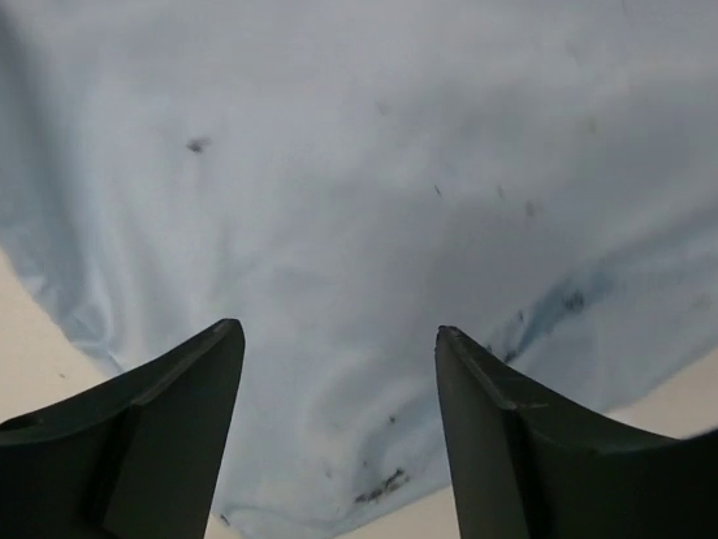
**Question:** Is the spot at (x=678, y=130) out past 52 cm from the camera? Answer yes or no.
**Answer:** No

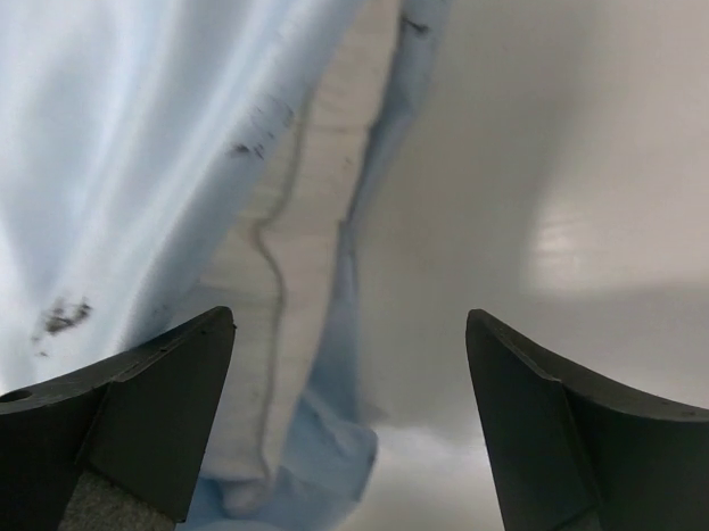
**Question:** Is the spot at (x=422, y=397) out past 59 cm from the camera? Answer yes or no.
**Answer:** No

